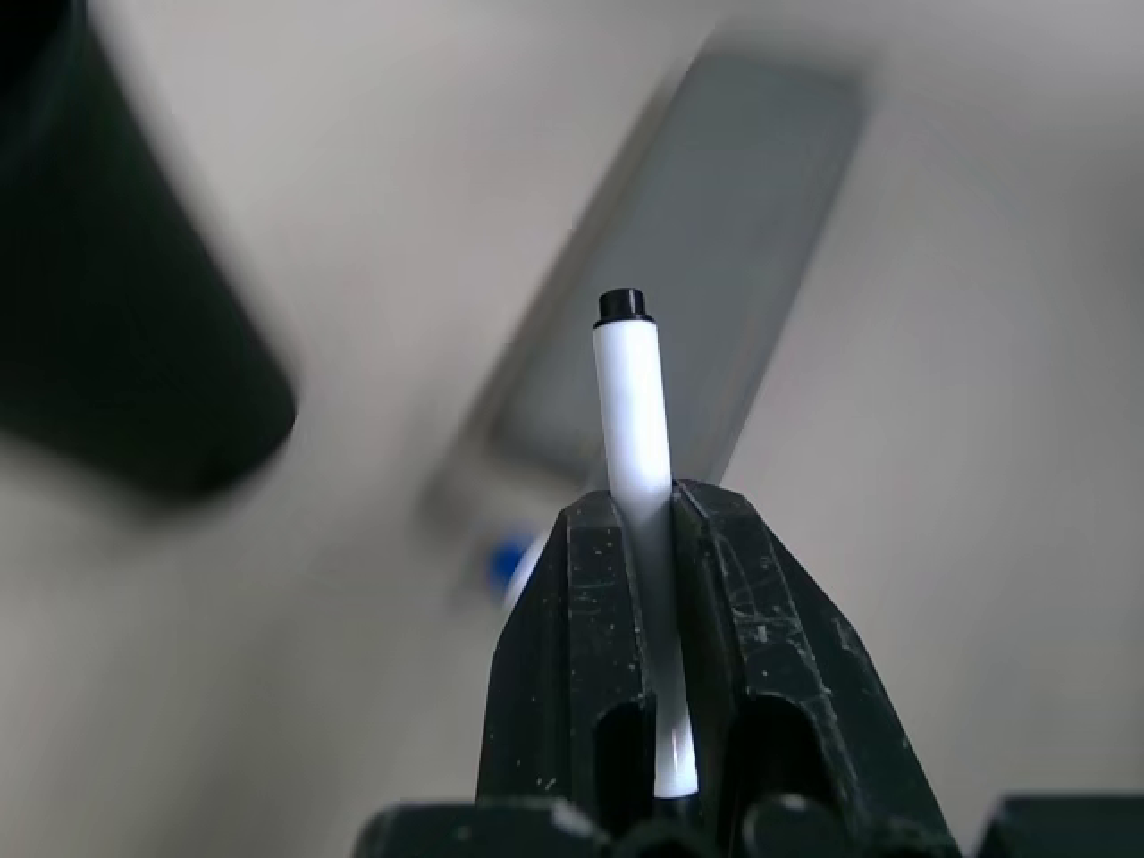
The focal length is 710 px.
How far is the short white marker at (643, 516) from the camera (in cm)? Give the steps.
True span ≈ 6.5 cm
Edges: (621, 289), (672, 796)
Apparent span = sqrt((672 - 621)^2 + (796 - 289)^2) = 510 px
Distance from the camera = focal length * true span / apparent span = 710 * 6.5 / 510 = 9.0 cm
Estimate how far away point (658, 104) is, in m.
0.229
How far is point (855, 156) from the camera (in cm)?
20.3
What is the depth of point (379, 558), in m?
0.170
